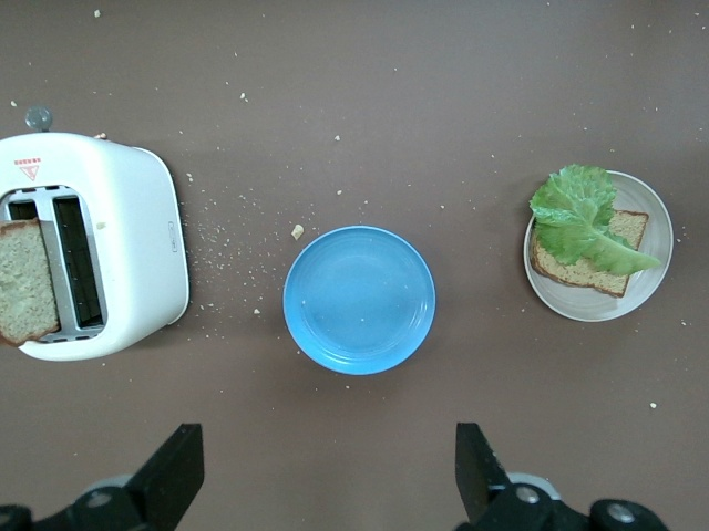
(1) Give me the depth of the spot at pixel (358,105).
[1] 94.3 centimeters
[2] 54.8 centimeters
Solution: [2]
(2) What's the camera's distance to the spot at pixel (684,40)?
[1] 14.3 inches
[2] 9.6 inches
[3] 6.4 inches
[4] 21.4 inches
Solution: [4]
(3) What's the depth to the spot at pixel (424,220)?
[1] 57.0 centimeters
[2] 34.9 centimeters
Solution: [1]
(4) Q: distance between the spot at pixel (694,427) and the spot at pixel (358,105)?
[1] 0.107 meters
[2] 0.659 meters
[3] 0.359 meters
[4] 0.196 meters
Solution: [2]
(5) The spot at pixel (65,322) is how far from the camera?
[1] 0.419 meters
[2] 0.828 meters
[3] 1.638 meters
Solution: [1]
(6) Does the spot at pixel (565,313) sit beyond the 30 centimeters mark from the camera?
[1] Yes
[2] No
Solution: [1]
